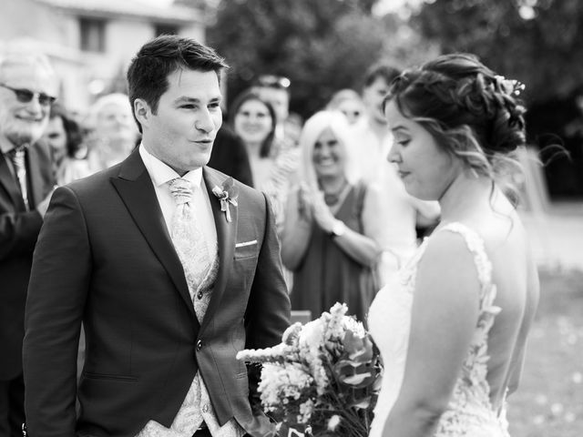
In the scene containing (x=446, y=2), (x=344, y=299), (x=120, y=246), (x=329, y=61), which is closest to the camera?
(x=120, y=246)

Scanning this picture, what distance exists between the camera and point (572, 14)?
13922 mm

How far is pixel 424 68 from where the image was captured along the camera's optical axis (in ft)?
8.07

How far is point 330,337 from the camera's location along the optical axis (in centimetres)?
268

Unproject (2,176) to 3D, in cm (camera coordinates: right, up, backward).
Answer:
(-144, 21, -424)

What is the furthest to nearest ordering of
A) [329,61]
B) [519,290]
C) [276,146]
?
[329,61] > [276,146] > [519,290]

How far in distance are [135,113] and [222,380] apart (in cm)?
102

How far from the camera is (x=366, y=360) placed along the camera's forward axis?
8.63 feet

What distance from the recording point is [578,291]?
12.8 metres

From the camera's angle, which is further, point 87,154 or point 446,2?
point 446,2

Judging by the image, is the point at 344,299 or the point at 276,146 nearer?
the point at 344,299

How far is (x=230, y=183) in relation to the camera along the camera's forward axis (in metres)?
3.27

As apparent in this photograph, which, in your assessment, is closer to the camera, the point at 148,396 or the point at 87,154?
the point at 148,396

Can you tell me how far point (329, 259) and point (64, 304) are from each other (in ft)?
9.85

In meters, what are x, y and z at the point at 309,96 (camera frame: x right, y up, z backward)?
(0.99, 6.78, -47.56)

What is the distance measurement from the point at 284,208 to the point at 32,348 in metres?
3.30

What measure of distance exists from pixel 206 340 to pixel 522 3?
13565 mm

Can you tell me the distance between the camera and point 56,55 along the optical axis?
38.0 m

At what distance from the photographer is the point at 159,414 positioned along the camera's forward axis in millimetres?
2922

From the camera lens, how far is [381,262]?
5781 millimetres

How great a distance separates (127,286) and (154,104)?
2.17ft

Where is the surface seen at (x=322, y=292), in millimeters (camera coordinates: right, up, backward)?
(203, -493, -5668)

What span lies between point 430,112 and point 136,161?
1.21m
